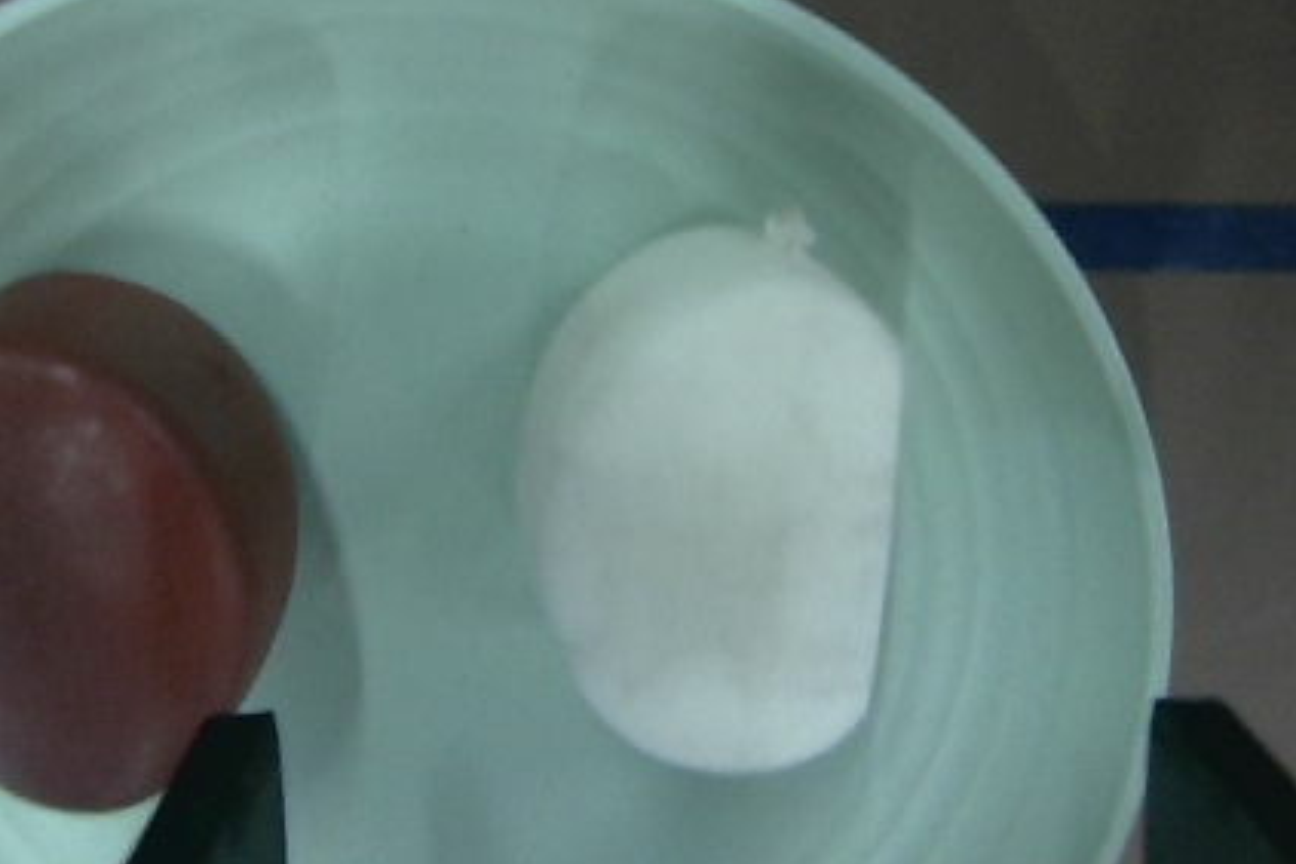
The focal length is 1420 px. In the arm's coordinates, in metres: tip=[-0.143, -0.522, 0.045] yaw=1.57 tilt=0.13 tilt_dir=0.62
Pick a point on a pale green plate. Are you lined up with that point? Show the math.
Pale green plate: at (372, 133)
Where the gripper would land: (687, 683)
Error right in the image ≈ -0.037 m
Error up in the image ≈ 0.065 m
Image right, in the arm's axes = (cos(yaw), sin(yaw)) = (cos(1.57), sin(1.57)) = (0.001, 1.000)
Image up, in the arm's axes = (-sin(yaw), cos(yaw)) = (-1.000, 0.001)
Move = error right × image right + error up × image up = -0.037 × (0.001, 1.000) + 0.065 × (-1.000, 0.001) = (-0.065, -0.037) m
Target = tip + move = (-0.143, -0.522) + (-0.065, -0.037) = (-0.208, -0.559) m
Length of the move = √((-0.065)² + (-0.037)²) = 0.075 m
Lined up (within 0.02 m)? 0.075 ≥ 0.02, so no
